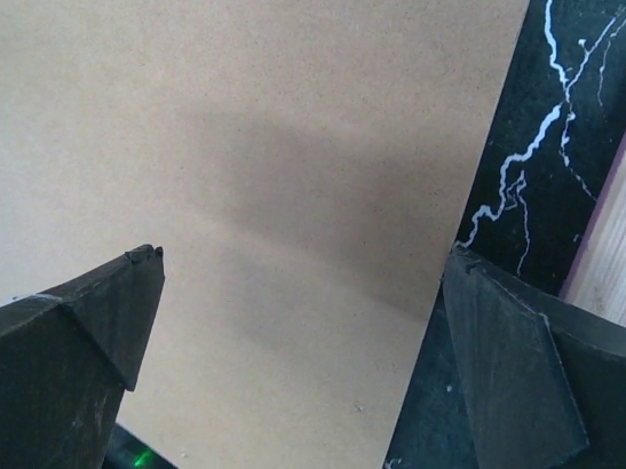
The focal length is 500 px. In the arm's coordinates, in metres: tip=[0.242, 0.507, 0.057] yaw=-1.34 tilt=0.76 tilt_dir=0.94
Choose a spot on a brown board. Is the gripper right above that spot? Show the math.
Brown board: at (231, 74)
Where the gripper would land: (342, 229)
Gap right in the picture ≈ -0.042 m
Gap up in the picture ≈ 0.051 m
Picture right, in the arm's axes = (cos(yaw), sin(yaw)) = (cos(-1.34), sin(-1.34)) = (0.229, -0.973)
Picture up, in the arm's axes = (-sin(yaw), cos(yaw)) = (0.973, 0.229)
Move = gap right * picture right + gap up * picture up = -0.042 * (0.229, -0.973) + 0.051 * (0.973, 0.229) = (0.040, 0.053) m
Goal = tip + move = (0.242, 0.507) + (0.040, 0.053) = (0.282, 0.560) m
Length of the move = sqrt(0.040^2 + 0.053^2) = 0.066 m
Lined up (within 0.02 m)? 0.066 >= 0.02, so no
